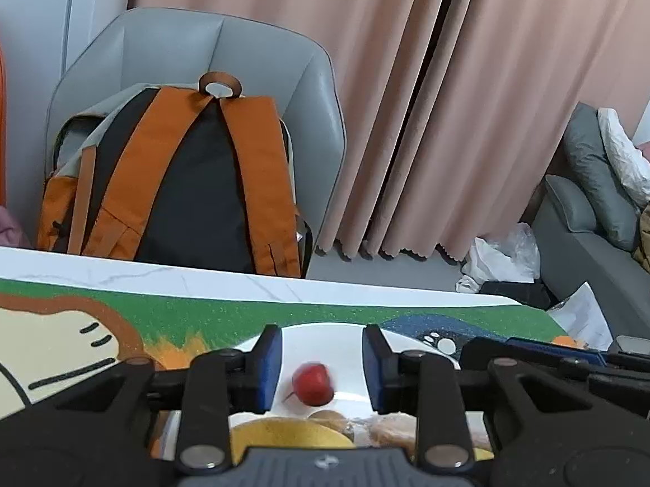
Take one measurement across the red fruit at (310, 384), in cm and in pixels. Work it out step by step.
Actual span ≈ 2.4 cm
Edges: (291, 384), (333, 384)
Apparent span = 333 - 291 = 42 px
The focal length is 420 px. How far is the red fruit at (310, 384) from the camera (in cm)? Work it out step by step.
Distance = focal length · actual span / apparent span = 420 · 2.4 / 42 = 24.0 cm
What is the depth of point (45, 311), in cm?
23.9
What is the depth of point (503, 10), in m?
1.238
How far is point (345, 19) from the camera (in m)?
1.196
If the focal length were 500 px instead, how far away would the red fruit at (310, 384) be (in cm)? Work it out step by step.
Distance = focal length · actual span / apparent span = 500 · 2.4 / 42 = 28.6 cm
